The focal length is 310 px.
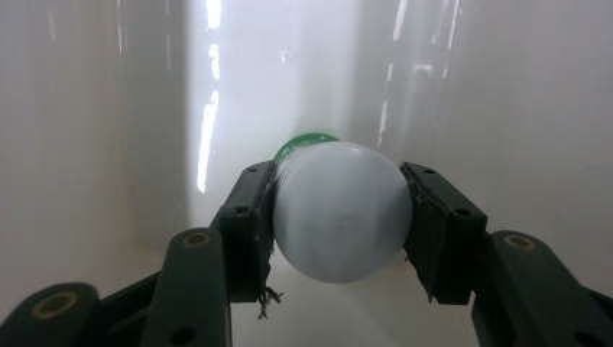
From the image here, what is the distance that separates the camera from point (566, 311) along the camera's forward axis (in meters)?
0.051

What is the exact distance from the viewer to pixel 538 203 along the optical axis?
0.543ft

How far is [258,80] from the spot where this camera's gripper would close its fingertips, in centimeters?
7.1

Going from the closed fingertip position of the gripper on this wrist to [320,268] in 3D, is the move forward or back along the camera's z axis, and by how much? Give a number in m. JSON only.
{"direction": "back", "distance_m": 0.023}

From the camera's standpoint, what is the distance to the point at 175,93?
0.486 ft

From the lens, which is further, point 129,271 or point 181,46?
point 129,271

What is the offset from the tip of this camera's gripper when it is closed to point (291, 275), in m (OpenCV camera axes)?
(-0.017, 0.047, 0.059)

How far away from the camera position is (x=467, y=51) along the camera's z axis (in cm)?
14.7

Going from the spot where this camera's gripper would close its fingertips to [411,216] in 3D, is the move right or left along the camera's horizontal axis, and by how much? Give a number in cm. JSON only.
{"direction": "right", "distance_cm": 2.2}

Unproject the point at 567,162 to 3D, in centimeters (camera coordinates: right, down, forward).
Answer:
(13.6, -0.6, 16.1)

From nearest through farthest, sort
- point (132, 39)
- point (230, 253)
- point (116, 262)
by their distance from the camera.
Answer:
1. point (230, 253)
2. point (132, 39)
3. point (116, 262)

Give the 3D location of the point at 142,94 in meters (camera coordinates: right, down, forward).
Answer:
(-0.077, -0.038, 0.148)

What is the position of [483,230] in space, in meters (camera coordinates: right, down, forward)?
(0.042, 0.013, 0.073)

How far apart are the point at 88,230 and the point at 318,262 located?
0.427 ft

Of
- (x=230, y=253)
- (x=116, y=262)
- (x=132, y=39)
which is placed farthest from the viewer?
(x=116, y=262)

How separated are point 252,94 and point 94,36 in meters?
0.071

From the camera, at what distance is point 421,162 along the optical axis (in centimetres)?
15.9

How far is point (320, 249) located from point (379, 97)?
0.299ft

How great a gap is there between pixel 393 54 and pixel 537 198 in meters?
0.108

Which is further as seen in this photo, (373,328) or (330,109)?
(373,328)

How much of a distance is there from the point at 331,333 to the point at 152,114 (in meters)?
0.153

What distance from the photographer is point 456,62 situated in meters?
0.148

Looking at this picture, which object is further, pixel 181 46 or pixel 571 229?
pixel 571 229

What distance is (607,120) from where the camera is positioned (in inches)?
6.19

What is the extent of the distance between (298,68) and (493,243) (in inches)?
4.37

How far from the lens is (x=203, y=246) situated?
6.8cm

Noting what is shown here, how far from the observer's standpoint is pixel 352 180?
0.085 meters
